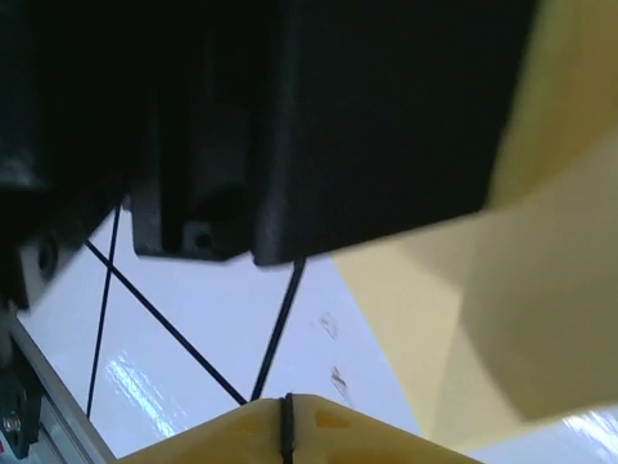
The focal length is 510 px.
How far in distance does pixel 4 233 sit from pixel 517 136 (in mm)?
65

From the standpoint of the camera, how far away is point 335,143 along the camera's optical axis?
68 millimetres

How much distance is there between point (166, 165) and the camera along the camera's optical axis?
2.98 inches

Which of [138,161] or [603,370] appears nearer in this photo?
[138,161]

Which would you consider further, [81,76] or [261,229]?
[261,229]

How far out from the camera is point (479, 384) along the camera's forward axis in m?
0.123

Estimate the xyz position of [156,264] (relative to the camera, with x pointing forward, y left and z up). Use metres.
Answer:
(0.205, 0.063, -0.013)

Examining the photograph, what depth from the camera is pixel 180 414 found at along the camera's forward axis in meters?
0.209

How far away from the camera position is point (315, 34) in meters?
0.062

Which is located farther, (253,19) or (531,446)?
(531,446)

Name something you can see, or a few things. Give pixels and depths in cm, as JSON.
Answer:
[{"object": "paper", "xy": [536, 309], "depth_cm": 11.2}]

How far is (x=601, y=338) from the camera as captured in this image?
10.5 cm

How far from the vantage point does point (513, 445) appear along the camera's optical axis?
0.119 metres

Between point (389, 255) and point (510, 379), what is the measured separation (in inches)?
1.59

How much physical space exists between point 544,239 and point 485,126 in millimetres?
50

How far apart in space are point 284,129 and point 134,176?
0.085 ft

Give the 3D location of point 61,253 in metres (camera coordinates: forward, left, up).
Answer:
(0.063, 0.032, -0.003)

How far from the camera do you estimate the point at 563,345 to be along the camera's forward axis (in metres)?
0.110
